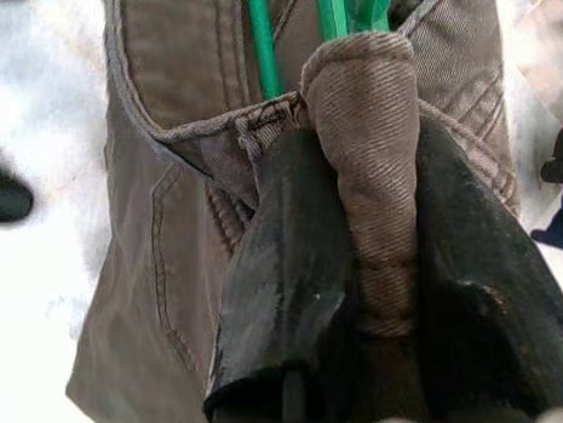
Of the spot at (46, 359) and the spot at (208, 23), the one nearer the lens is the spot at (208, 23).
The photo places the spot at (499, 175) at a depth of 4 in.
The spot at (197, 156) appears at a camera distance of 4 in.
